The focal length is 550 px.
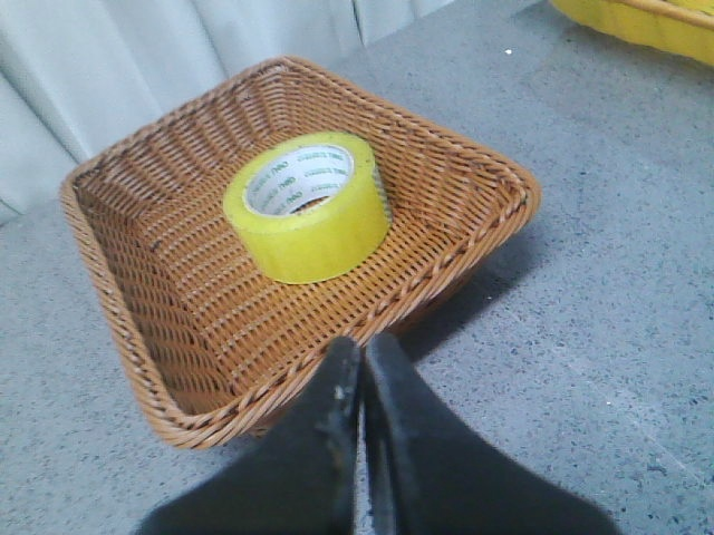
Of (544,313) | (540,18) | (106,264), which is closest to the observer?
(544,313)

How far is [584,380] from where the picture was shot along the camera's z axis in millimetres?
285

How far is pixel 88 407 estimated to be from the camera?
360 mm

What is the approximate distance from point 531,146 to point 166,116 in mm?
308

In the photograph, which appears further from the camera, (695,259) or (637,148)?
(637,148)

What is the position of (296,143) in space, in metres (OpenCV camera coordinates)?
(-0.045, -0.075, 0.404)

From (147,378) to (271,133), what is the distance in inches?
11.98

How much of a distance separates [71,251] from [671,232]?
47.4 cm

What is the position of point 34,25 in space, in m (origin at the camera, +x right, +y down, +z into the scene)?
(-0.279, -0.190, 0.478)

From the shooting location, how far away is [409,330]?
332 millimetres

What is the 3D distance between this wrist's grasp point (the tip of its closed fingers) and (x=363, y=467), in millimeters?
185

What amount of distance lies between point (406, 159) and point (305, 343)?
149 millimetres

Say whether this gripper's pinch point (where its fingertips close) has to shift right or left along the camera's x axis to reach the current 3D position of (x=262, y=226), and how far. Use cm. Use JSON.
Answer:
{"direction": "left", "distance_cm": 5.8}

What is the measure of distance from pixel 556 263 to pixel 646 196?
0.082 m

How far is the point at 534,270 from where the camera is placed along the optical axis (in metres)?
0.344

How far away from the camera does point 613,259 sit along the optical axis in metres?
0.336

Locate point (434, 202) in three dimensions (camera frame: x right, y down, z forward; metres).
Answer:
(0.052, -0.029, 0.371)

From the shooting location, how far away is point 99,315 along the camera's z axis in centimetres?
42.2

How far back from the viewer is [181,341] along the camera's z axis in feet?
1.076

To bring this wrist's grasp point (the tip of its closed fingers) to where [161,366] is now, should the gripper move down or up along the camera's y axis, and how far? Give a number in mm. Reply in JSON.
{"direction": "down", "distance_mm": 29}

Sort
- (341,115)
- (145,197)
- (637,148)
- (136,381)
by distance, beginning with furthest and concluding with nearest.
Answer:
(145,197), (341,115), (637,148), (136,381)

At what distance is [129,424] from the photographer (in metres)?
0.341

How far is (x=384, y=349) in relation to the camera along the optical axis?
0.103 metres

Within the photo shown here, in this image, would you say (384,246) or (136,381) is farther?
(384,246)

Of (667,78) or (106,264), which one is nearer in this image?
(106,264)

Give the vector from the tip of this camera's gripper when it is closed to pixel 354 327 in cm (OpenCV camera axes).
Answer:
(-0.1, 0.6, 14.6)

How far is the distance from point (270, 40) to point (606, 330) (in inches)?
17.57
